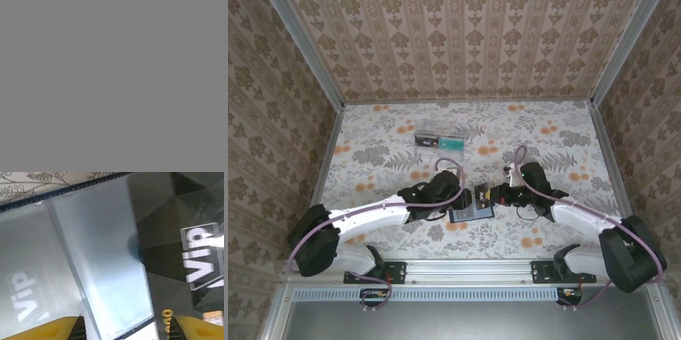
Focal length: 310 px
Q: Depth ordering question: the surface at (186, 256) in front of the surface at (14, 174) relative to the camera?
A: yes
Q: In this picture, how far from the camera is the surface at (119, 215)? Give it in centimeters.
A: around 19.7 centimetres
Q: Using depth, how far is the surface at (119, 213) from the surface at (14, 174)? Give it in centimeters.
A: around 6.9 centimetres
Q: Camera distance of the surface at (119, 213)? Give it in centimeters.
A: around 19.7 centimetres
Q: how far apart the surface at (163, 315) and the surface at (119, 215)
Give it in centimeters.
A: around 7.7 centimetres
Q: i need the depth for the surface at (35, 271)
Give it in centimeters.
A: around 17.2 centimetres
